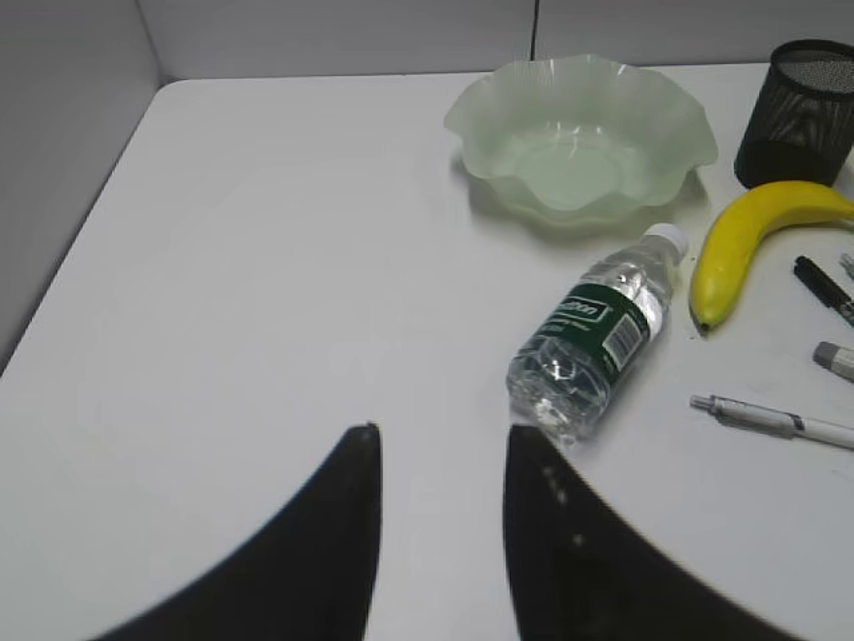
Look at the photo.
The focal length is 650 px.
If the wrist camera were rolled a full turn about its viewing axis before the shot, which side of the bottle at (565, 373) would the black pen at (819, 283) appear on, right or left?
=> Right.
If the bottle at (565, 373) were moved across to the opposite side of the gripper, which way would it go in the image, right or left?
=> Left.
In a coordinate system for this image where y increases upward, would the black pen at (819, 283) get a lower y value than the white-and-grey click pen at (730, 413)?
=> No.
